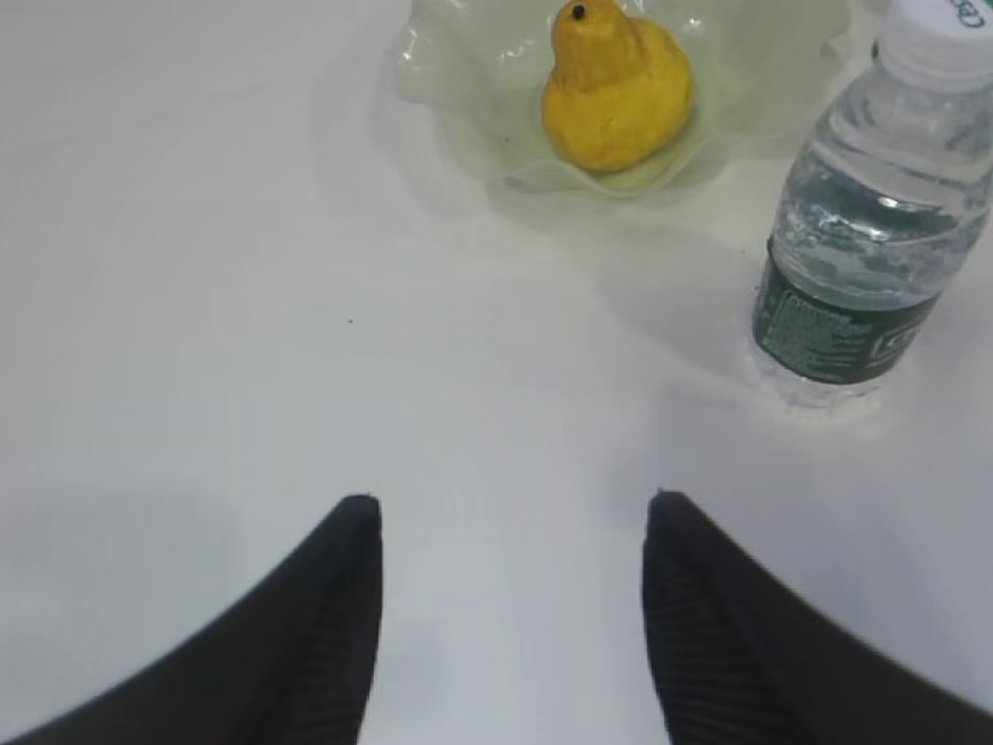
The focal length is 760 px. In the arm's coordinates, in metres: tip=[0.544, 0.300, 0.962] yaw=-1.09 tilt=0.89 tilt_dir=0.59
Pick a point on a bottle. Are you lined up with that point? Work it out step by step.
Bottle: pixel (885, 205)
Going straight down, the gripper lands at: (573, 686)
Error right in the image ≈ 0.101 m
Error up in the image ≈ 0.115 m
Image right, in the arm's axes = (cos(yaw), sin(yaw)) = (cos(-1.09), sin(-1.09)) = (0.462, -0.887)
Image up, in the arm's axes = (-sin(yaw), cos(yaw)) = (0.887, 0.462)
Move = error right × image right + error up × image up = 0.101 × (0.462, -0.887) + 0.115 × (0.887, 0.462) = (0.149, -0.036) m
Goal = tip + move = (0.544, 0.300) + (0.149, -0.036) = (0.693, 0.264) m
Length of the move = √(0.149² + (-0.036)²) = 0.153 m
Lined up (within 0.02 m)? 0.153 ≥ 0.02, so no
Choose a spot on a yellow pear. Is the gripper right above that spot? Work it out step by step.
Yellow pear: pixel (618, 89)
Going straight down, the gripper lands at: (573, 686)
Error right in the image ≈ 0.033 m
Error up in the image ≈ 0.248 m
Image right, in the arm's axes = (cos(yaw), sin(yaw)) = (cos(-1.09), sin(-1.09)) = (0.462, -0.887)
Image up, in the arm's axes = (-sin(yaw), cos(yaw)) = (0.887, 0.462)
Move = error right × image right + error up × image up = 0.033 × (0.462, -0.887) + 0.248 × (0.887, 0.462) = (0.235, 0.085) m
Goal = tip + move = (0.544, 0.300) + (0.235, 0.085) = (0.779, 0.385) m
Length of the move = √(0.235² + 0.085²) = 0.250 m
Lined up (within 0.02 m)? 0.250 ≥ 0.02, so no
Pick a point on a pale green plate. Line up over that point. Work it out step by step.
Pale green plate: pixel (474, 58)
Going straight down, the gripper lands at: (573, 686)
Error right in the image ≈ -0.042 m
Error up in the image ≈ 0.323 m
Image right, in the arm's axes = (cos(yaw), sin(yaw)) = (cos(-1.09), sin(-1.09)) = (0.462, -0.887)
Image up, in the arm's axes = (-sin(yaw), cos(yaw)) = (0.887, 0.462)
Move = error right × image right + error up × image up = -0.042 × (0.462, -0.887) + 0.323 × (0.887, 0.462) = (0.267, 0.186) m
Goal = tip + move = (0.544, 0.300) + (0.267, 0.186) = (0.811, 0.486) m
Length of the move = √(0.267² + 0.186²) = 0.325 m
Lined up to begin with (within 0.02 m)? 0.325 ≥ 0.02, so no
